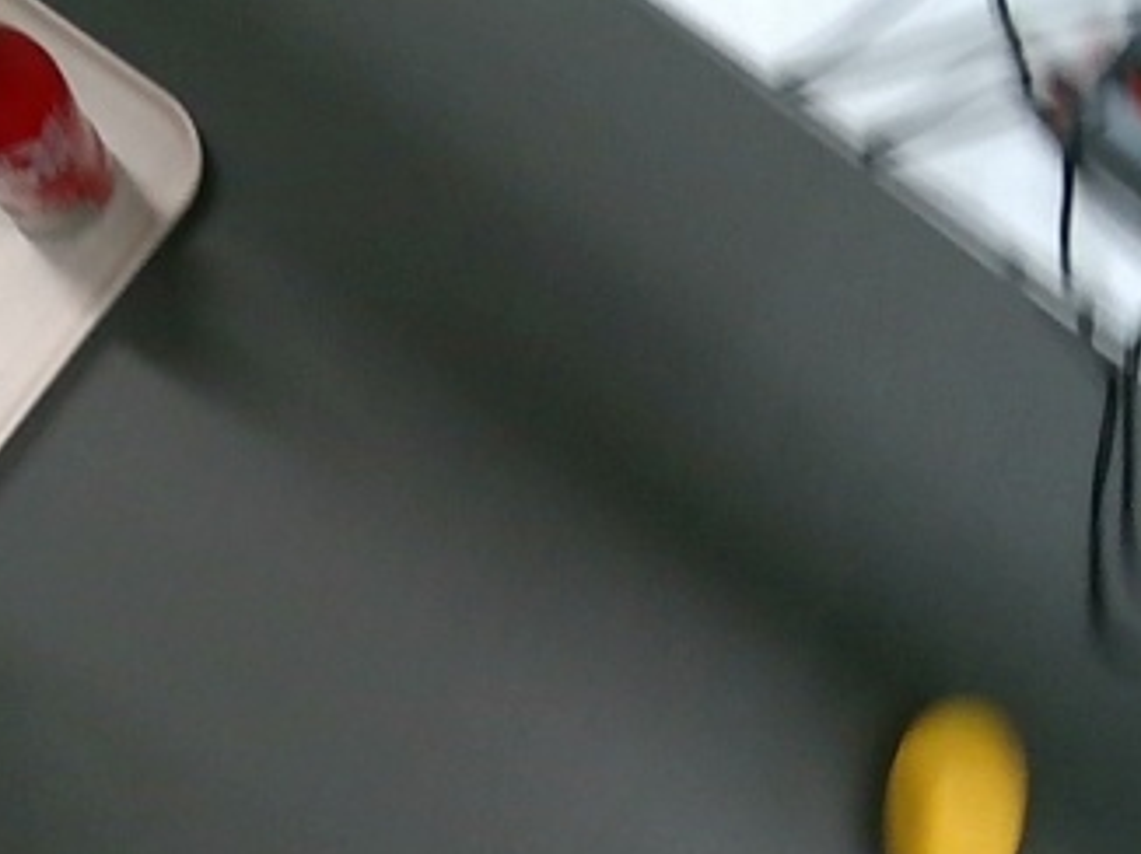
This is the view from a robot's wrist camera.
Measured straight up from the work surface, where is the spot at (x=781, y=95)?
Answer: 0.0 cm.
